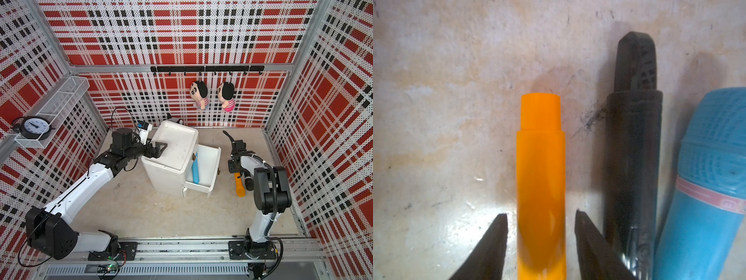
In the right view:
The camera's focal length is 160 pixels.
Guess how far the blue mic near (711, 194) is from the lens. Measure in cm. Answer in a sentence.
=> The blue mic near (711, 194) has a depth from the camera of 10 centimeters.
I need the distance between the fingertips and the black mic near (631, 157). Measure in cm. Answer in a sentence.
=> The black mic near (631, 157) sits 7 centimeters from the gripper's fingertips.
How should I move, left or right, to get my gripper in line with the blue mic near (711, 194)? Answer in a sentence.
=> Measured against the claw, the blue mic near (711, 194) lies right.
